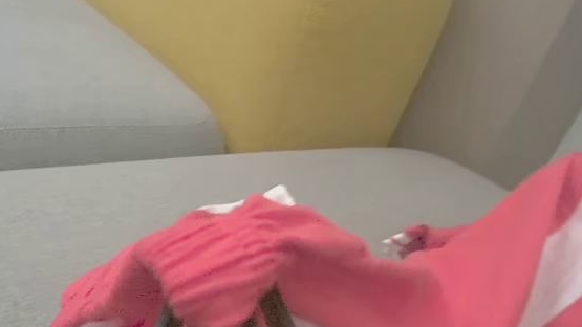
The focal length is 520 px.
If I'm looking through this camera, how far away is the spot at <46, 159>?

Approximately 21.7 inches.

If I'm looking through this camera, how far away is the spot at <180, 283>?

Approximately 3.1 inches.

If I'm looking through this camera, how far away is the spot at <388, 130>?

Approximately 34.9 inches.

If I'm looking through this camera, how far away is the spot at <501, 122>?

Approximately 32.2 inches.

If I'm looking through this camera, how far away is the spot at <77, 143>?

Approximately 22.7 inches.

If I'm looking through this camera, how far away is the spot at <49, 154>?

Approximately 21.9 inches.

